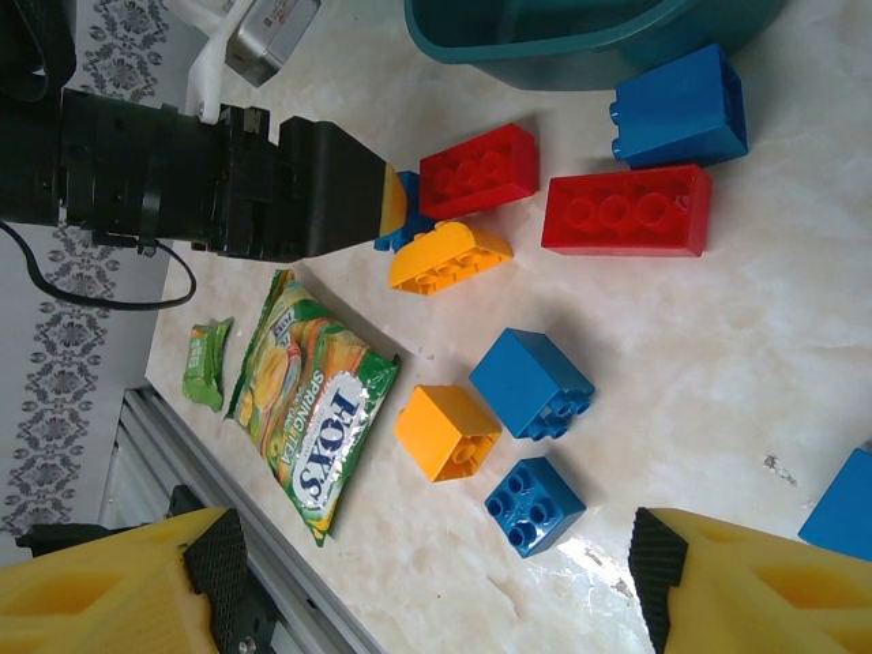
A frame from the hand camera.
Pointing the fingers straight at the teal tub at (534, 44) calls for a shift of 37 millimeters to the right and 83 millimeters up.
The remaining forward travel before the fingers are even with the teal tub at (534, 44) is 156 millimeters.
